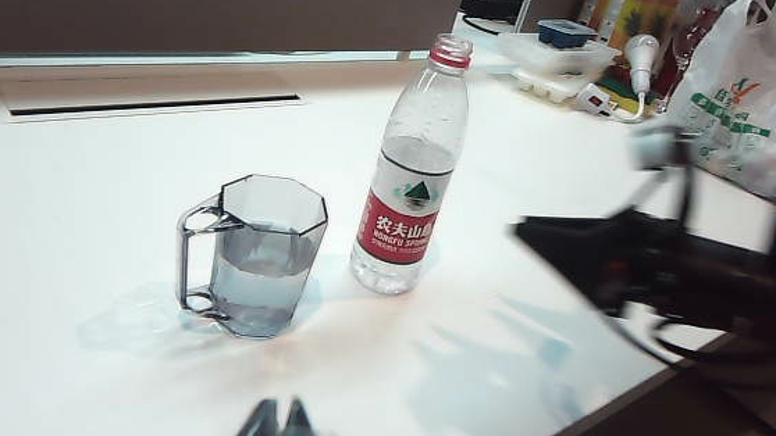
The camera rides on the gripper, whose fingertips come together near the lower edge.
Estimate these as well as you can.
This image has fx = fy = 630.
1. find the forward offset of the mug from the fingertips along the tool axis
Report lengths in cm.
Around 29.6 centimeters to go.
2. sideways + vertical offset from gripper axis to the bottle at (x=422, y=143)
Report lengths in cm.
Move 6.9 centimeters right and 14.3 centimeters down.
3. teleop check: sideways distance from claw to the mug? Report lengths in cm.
It comes to 4.9 centimeters left.
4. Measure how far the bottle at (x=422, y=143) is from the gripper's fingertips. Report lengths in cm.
I'd put it at 41.7 centimeters.
